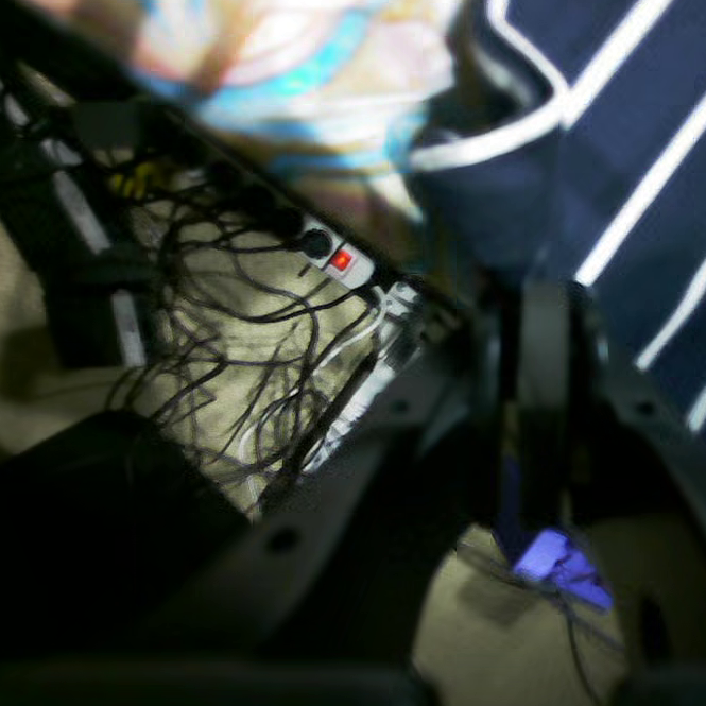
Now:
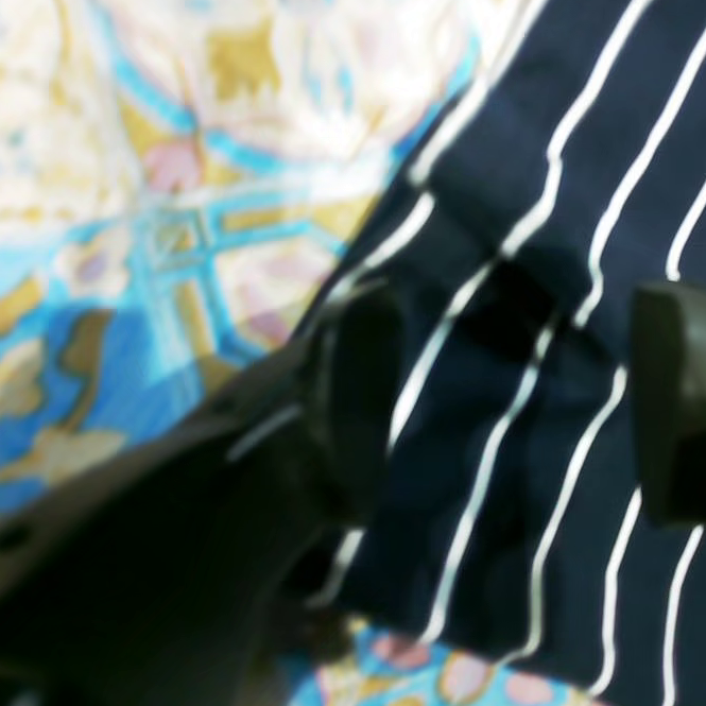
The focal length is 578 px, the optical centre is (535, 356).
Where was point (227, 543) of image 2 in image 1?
on the gripper
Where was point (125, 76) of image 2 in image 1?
out of view
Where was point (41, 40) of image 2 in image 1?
out of view
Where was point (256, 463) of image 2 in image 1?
on the gripper
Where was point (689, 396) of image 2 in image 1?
moved
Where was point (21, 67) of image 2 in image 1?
out of view
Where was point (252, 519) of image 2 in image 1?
on the gripper
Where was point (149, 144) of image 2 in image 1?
out of view
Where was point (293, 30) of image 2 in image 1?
out of view
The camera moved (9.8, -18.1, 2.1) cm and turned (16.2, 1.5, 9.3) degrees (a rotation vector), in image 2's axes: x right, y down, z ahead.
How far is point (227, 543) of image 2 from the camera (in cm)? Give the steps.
Same point in image 1: it moves with the camera, so can't triangulate
Depth by eye ≈ 7.4 cm
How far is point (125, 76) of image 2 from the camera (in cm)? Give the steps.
Same point in image 1: out of view, so can't triangulate
Depth by eye ≈ 12.1 cm
